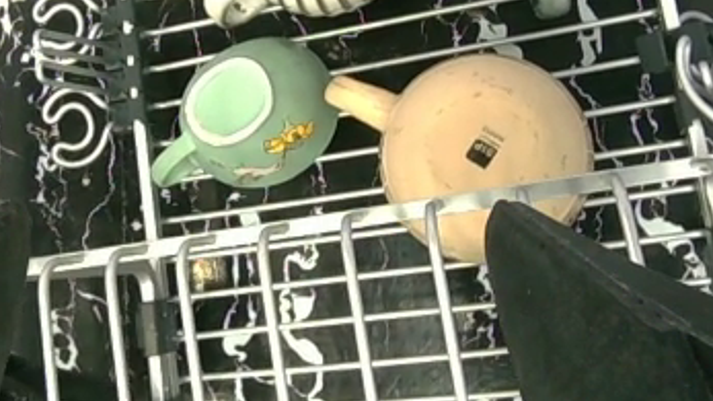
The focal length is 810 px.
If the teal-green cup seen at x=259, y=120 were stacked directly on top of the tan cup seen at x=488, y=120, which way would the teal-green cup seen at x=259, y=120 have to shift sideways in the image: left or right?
Right.
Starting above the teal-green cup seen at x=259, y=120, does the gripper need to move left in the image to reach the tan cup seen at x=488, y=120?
No.
